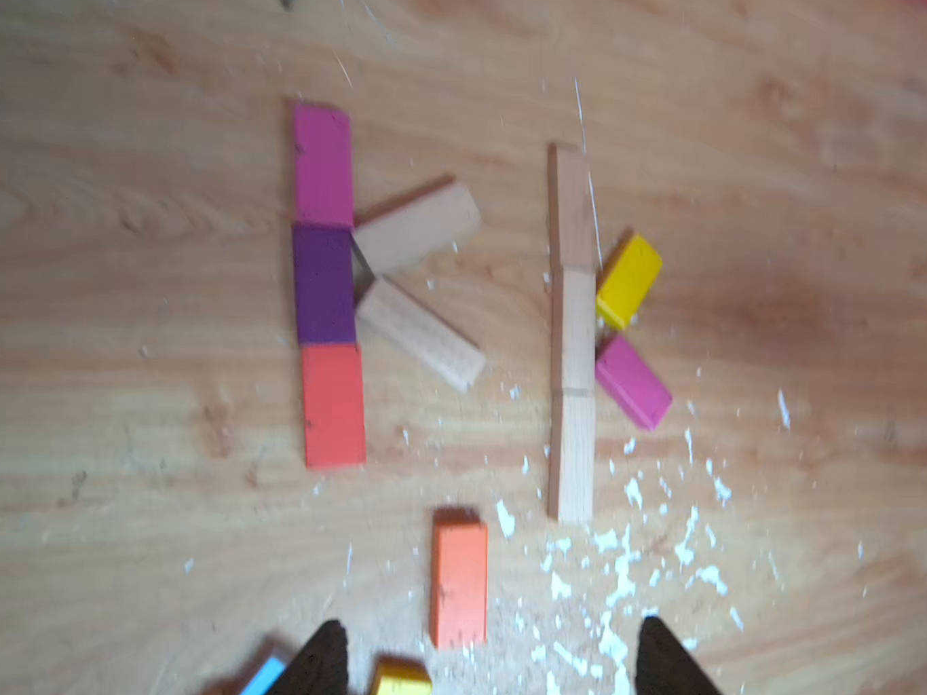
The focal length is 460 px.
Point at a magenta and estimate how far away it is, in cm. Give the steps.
Pixel: (322, 165)
Opposite edges: (320, 104), (326, 225)
Apparent size = sqrt((326 - 320)^2 + (225 - 104)^2) = 121 px
Real size ≈ 6.3 cm
Depth = focal length * real size / apparent size = 460 * 6.3 / 121 = 24.0 cm
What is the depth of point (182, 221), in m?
0.233
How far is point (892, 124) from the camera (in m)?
0.458
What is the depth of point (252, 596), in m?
0.231
